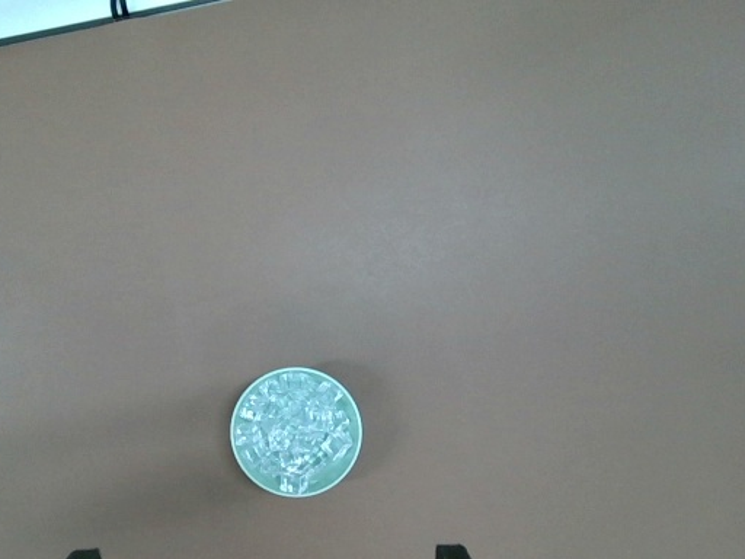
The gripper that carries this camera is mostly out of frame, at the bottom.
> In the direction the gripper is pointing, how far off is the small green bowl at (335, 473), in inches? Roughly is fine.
16
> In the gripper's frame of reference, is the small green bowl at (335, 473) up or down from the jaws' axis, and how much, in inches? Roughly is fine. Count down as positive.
4
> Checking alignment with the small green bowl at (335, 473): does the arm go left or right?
right
